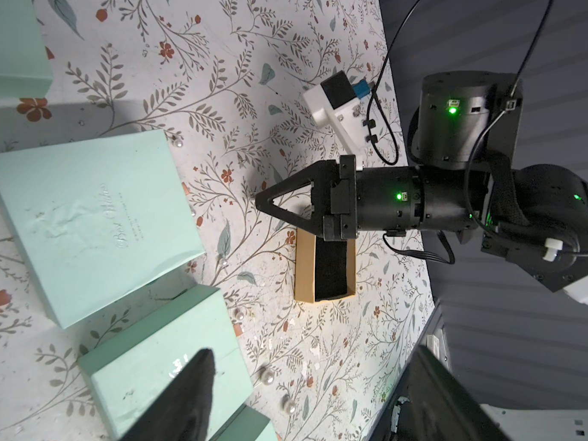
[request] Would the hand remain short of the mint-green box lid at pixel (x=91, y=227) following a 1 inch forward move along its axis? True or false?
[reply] true
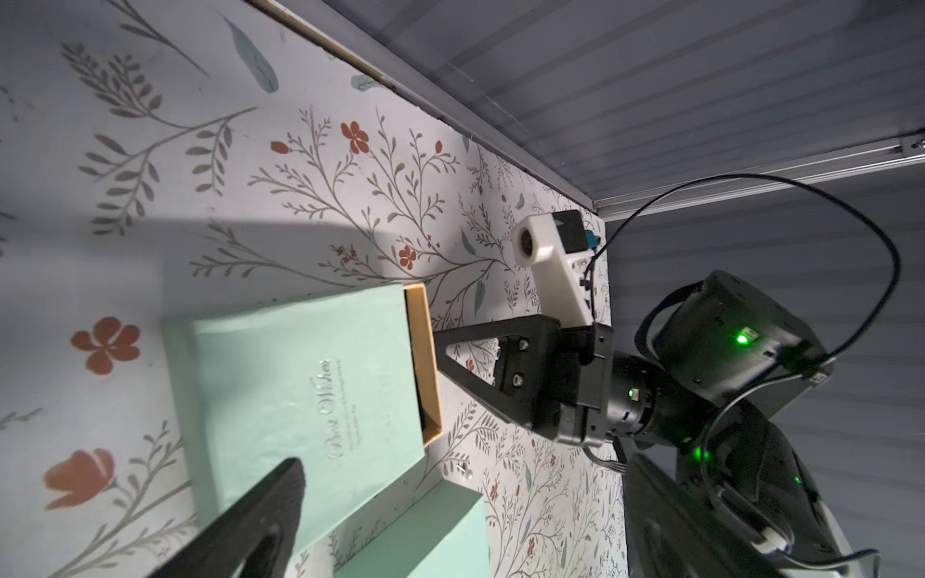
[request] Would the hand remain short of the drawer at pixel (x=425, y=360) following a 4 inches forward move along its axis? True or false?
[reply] false
